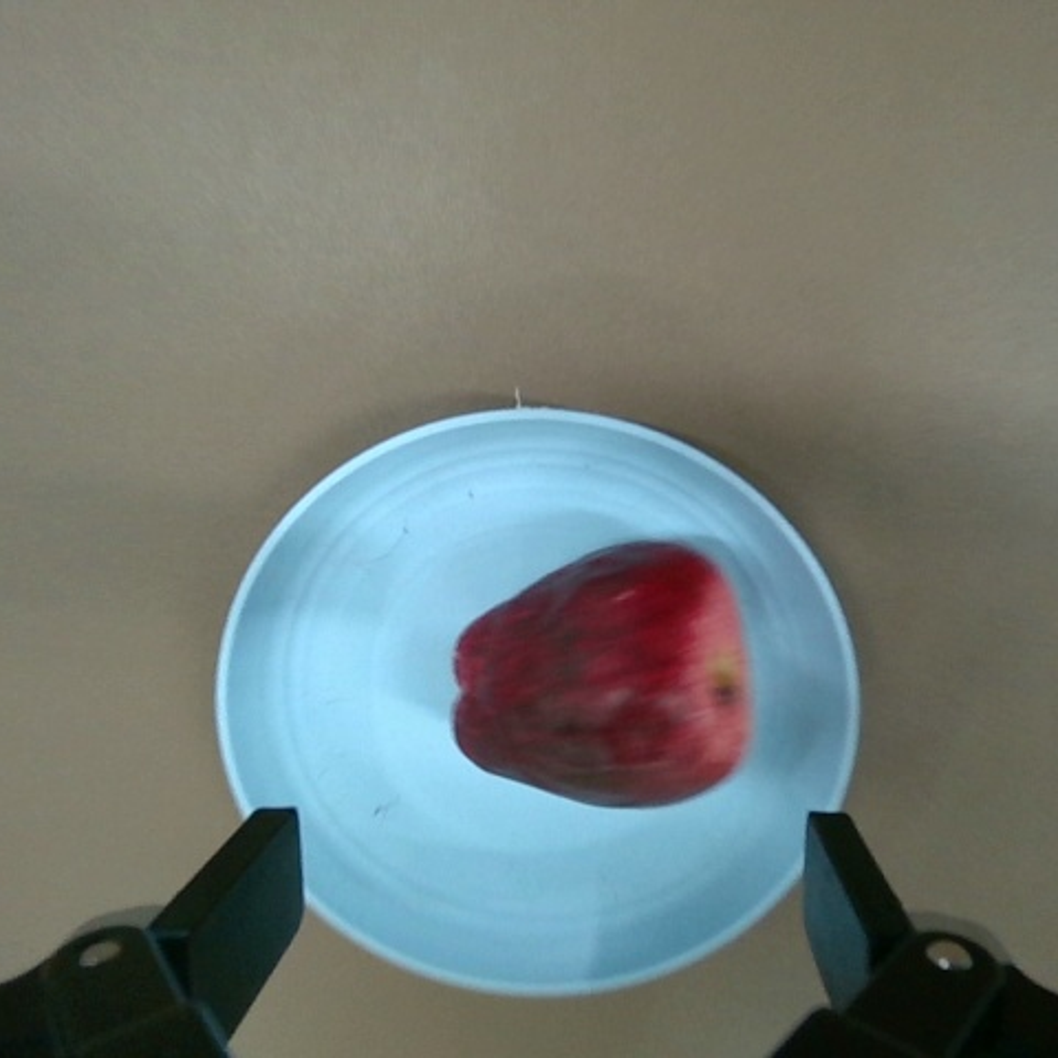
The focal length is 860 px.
Find the true width of the light blue plate at pixel (490, 882).
=> About 8 inches, judging by the image.
How far does the camera sit from the light blue plate at pixel (490, 882)?
=> 12 inches from the camera.
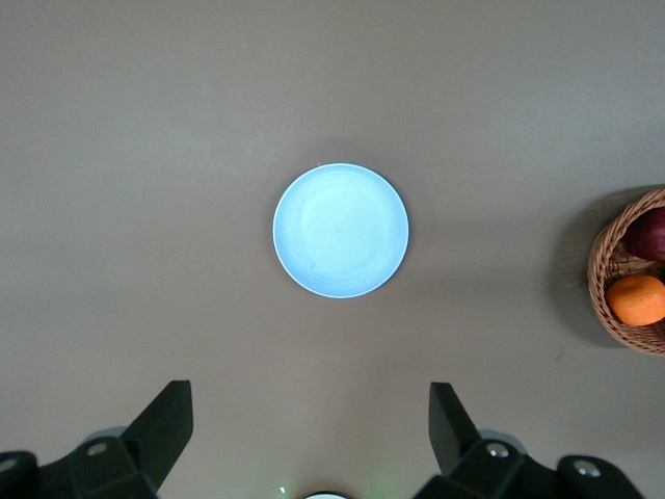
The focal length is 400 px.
How far does the camera sit from the orange at pixel (636, 298)?
=> 21 inches from the camera.
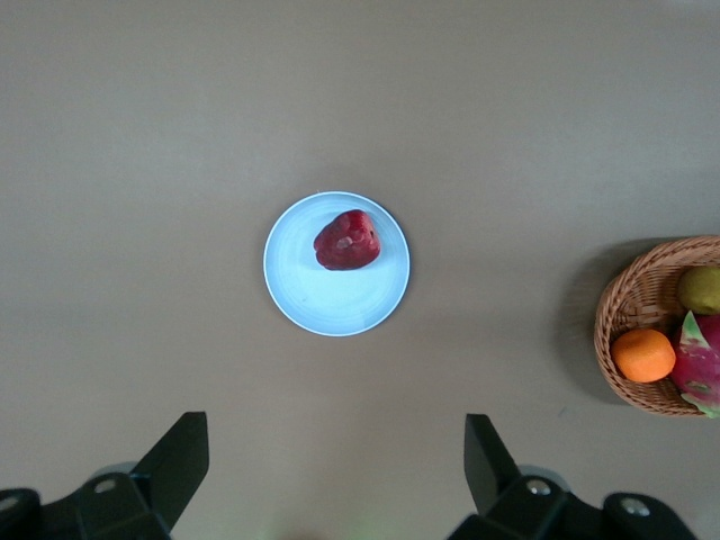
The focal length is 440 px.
How far does the camera sit from the light blue plate at pixel (331, 303)?
=> 24 inches from the camera.
